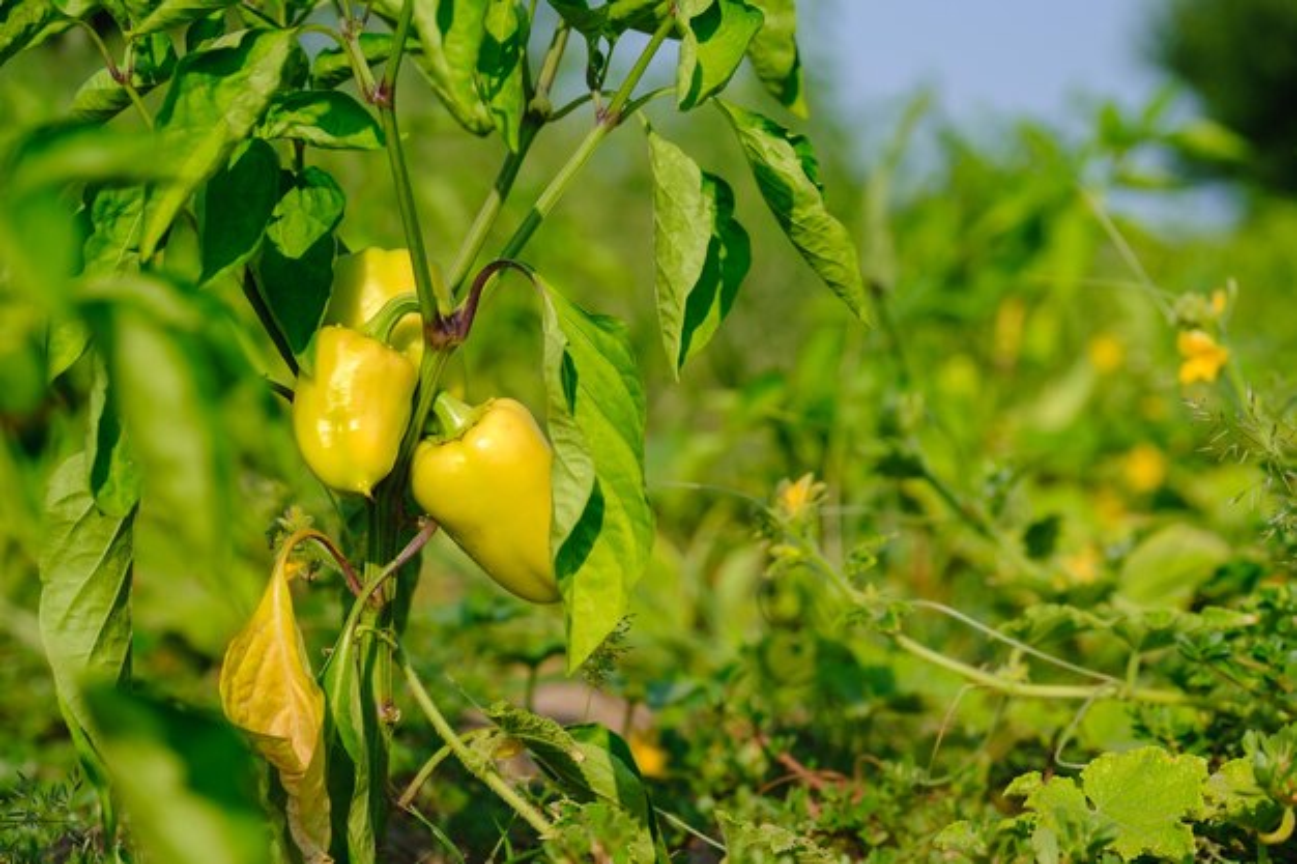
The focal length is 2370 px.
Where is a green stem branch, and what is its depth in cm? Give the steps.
Position in the image: (587, 144)
Opposite edges: (506, 257), (674, 19)
Size in the image = √((674 − 506)² + (257 − 19)²) = 291 px
Actual size ≈ 13.0 cm
Depth = focal length × actual size ÷ size in the image = 2370 × 13.0 ÷ 291 = 105.9 cm
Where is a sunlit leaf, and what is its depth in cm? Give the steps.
Position in the image: (85, 603)
Opposite edges: (77, 454), (106, 827)
Size in the image = √((106 − 77)² + (827 − 454)²) = 374 px
Actual size ≈ 16.7 cm
Depth = focal length × actual size ÷ size in the image = 2370 × 16.7 ÷ 374 = 105.8 cm
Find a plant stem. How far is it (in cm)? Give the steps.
Position in the image: (510, 162)
Opposite edges: (452, 293), (568, 30)
Size in the image = √((568 − 452)² + (293 − 30)²) = 287 px
Actual size ≈ 13.1 cm
Depth = focal length × actual size ÷ size in the image = 2370 × 13.1 ÷ 287 = 108.2 cm
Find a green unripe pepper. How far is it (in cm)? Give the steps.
Position in the image: (492, 492)
Opposite edges: (446, 394), (535, 601)
Size in the image = √((535 − 446)² + (601 − 394)²) = 225 px
Actual size ≈ 9.9 cm
Depth = focal length × actual size ÷ size in the image = 2370 × 9.9 ÷ 225 = 104.3 cm
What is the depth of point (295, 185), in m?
1.058
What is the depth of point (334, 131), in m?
1.022
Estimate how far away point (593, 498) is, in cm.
99.7
